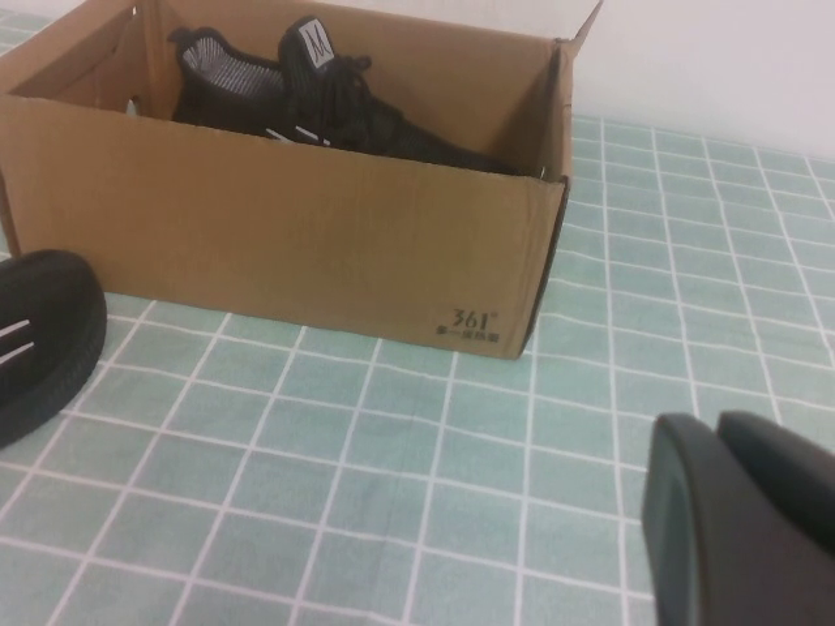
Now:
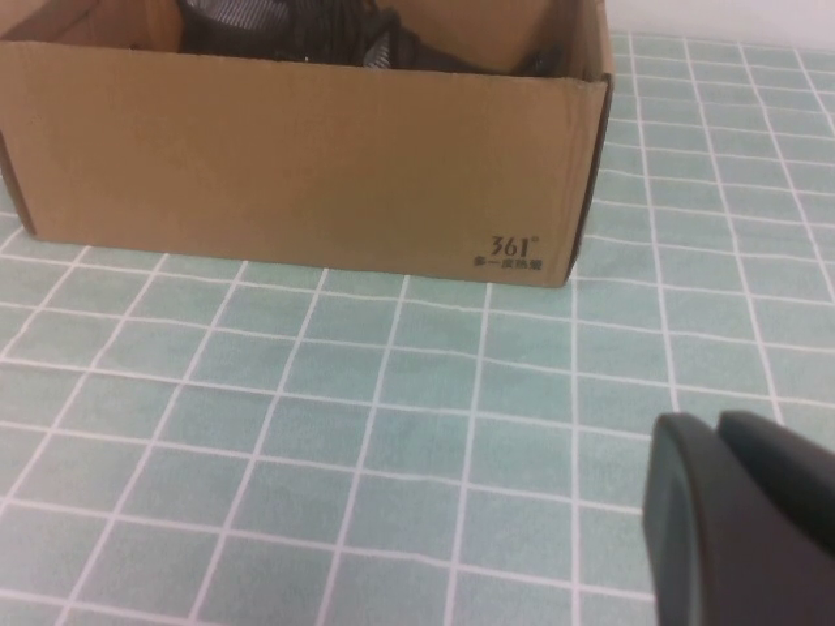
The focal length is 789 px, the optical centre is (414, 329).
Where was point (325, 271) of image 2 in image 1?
[303, 330]
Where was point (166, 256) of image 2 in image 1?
[153, 303]
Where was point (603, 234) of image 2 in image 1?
[563, 313]
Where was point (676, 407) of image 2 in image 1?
[618, 484]
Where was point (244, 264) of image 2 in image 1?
[227, 317]
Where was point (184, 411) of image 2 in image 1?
[160, 459]
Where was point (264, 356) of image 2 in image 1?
[239, 410]
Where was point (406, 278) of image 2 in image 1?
[378, 342]
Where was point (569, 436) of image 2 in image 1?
[519, 506]
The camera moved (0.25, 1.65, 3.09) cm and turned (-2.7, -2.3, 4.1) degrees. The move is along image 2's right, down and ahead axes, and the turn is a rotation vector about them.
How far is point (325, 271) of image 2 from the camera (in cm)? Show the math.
Match in image 1: (303, 330)
Lens distortion: small
With the camera's turn undone = (303, 330) rotated by (2.7, 2.3, -4.1) degrees = (334, 300)
Shift in y = 300 - 271 = 29 px
Pixels from centre = 300 - 329 = -29 px
Depth = (focal length × move down - pixels from centre × move ahead) / shift = (789 × 1.65 - (-29) × 3.09) / 29 = (1301.85 - (-89.61)) / 29 = 1391.46 / 29 = 48.0 cm
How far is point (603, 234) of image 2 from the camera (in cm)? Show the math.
Match in image 1: (563, 313)
Lens distortion: small
With the camera's turn undone = (563, 313) rotated by (2.7, 2.3, -4.1) degrees = (594, 264)
Shift in y = 264 - 234 = 30 px
Pixels from centre = 264 - 329 = -65 px
Depth = (focal length × move down - pixels from centre × move ahead) / shift = (789 × 1.65 - (-65) × 3.09) / 30 = (1301.85 - (-200.85)) / 30 = 1502.7 / 30 = 50.1 cm
